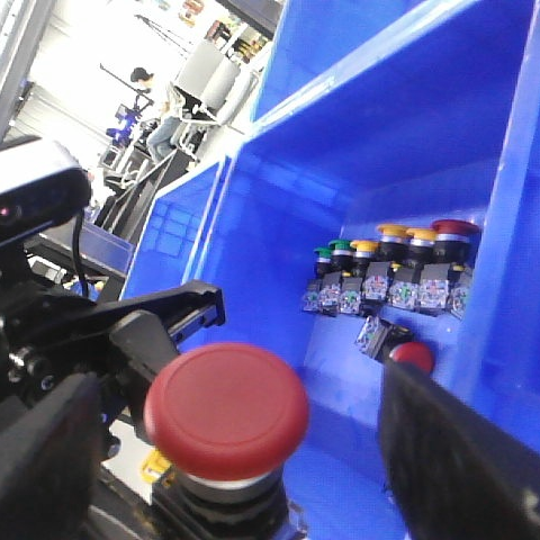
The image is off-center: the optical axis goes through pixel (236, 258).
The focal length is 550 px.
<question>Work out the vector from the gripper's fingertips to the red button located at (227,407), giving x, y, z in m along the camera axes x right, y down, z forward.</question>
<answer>(-0.003, 0.002, 0.007)</answer>
